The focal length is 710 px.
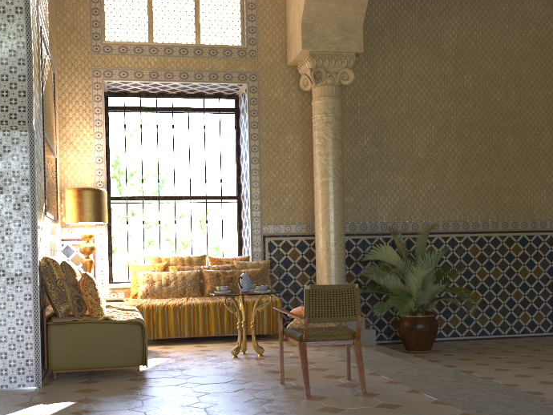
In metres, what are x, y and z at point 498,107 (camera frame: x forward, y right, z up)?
(15.62, 4.73, 2.11)

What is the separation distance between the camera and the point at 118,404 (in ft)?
23.8

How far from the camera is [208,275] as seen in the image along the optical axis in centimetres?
1320

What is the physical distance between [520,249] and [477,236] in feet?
3.44

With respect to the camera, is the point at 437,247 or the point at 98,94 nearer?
the point at 98,94

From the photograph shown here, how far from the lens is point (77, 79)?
44.6 feet

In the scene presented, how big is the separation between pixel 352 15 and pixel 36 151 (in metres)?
7.09

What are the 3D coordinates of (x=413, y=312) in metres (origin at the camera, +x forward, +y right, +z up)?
(13.47, 2.59, -2.00)

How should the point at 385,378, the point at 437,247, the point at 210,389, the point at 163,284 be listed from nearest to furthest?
the point at 210,389 → the point at 385,378 → the point at 163,284 → the point at 437,247

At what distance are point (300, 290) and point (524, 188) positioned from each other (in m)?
5.43

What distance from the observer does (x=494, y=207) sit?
15.4 m

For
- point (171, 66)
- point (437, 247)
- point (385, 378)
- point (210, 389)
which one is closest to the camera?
point (210, 389)

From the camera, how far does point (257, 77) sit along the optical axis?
1443cm

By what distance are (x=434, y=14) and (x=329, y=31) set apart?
9.87 feet

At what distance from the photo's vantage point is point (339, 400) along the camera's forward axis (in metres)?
7.31

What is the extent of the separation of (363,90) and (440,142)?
1.98m

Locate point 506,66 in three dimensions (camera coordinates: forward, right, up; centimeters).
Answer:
(1572, 491, 299)

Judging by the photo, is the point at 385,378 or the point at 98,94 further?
the point at 98,94

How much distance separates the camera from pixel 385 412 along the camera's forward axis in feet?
22.1

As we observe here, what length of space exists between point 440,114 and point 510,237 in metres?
3.06

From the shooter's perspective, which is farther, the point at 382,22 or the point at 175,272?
the point at 382,22

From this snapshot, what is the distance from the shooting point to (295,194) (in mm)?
14438

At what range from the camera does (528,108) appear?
15.8 meters
